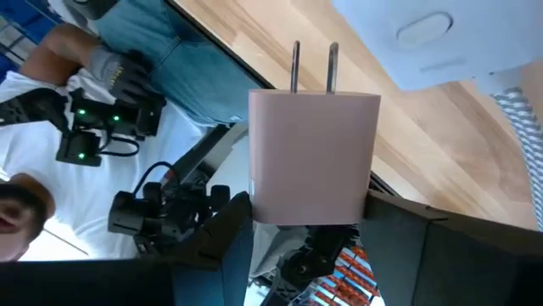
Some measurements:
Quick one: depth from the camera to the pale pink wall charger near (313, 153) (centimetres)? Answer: approx. 10.3 cm
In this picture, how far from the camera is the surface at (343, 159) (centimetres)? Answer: approx. 10.3 cm
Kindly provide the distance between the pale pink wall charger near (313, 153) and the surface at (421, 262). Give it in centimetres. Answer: approx. 5.2 cm
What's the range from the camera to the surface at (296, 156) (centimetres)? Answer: approx. 10.4 cm
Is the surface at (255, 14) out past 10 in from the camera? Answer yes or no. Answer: no
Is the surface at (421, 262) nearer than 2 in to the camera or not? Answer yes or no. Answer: no
